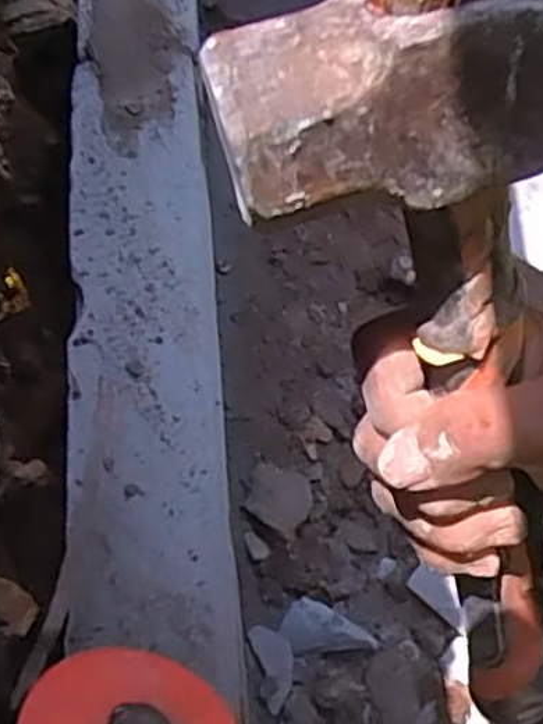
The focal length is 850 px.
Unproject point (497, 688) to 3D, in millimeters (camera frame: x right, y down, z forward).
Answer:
(93, 134, 348)

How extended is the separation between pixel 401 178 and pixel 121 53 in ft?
1.908

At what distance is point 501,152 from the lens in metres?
0.194

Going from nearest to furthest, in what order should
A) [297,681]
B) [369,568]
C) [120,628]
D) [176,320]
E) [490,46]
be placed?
1. [490,46]
2. [120,628]
3. [176,320]
4. [297,681]
5. [369,568]

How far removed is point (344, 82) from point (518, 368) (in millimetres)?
113

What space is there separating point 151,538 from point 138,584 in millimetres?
30

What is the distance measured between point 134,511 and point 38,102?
0.385m

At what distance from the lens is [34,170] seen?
760 mm

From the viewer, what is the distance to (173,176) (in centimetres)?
67.5

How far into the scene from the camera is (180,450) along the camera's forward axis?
1.948ft

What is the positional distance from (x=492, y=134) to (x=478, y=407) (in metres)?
0.082

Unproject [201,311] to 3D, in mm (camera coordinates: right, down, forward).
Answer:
(-51, -37, 629)

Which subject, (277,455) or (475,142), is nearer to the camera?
(475,142)

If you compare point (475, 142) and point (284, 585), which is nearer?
point (475, 142)

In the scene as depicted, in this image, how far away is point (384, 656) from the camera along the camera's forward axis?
2.995 feet

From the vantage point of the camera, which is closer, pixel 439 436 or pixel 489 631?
pixel 439 436

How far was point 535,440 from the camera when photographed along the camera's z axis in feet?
0.785

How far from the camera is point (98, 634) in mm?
554

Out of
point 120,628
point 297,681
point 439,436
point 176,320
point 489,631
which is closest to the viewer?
point 439,436

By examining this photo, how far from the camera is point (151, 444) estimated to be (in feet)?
1.959

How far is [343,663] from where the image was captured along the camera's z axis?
90.2cm

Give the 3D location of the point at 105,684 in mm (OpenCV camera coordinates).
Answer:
(-60, 116, 315)

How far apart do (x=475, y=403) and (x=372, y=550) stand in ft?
2.609
